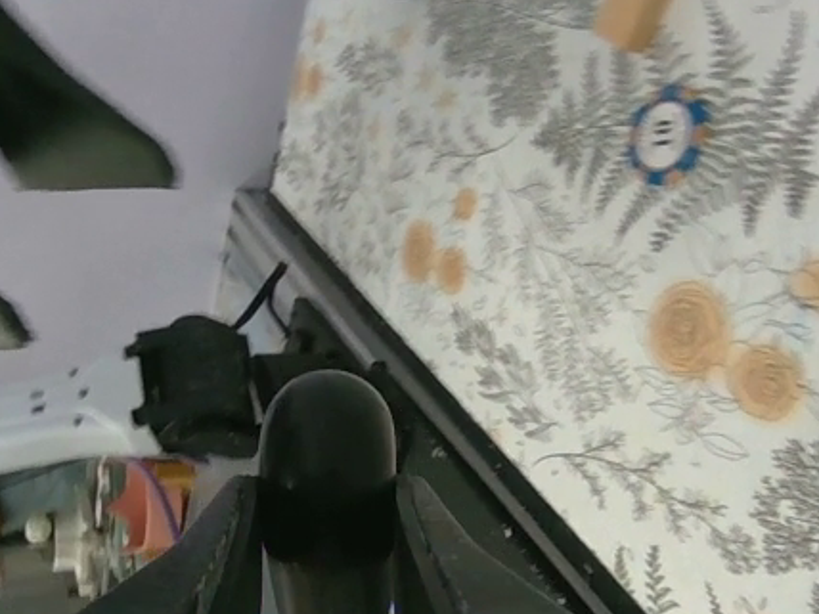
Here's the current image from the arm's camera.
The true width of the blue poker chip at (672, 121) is four centimetres.
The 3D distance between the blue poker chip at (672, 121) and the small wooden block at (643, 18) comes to five centimetres.
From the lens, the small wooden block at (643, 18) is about thirty-four centimetres away.
